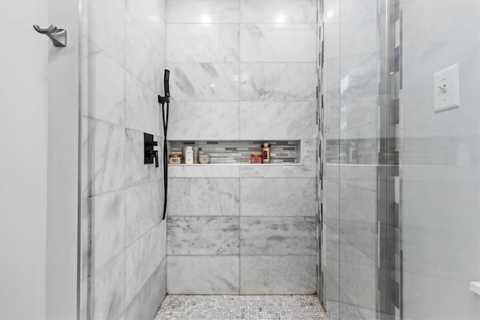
the black shower hose depth (from camera)	270 cm.
estimated depth of the shower niche	294 cm.
pixel column 389, row 120 ↔ the black shower hose at column 165, row 156 distance	176 cm.
pixel column 472, row 66/the marble ledge farther from lens	The marble ledge.
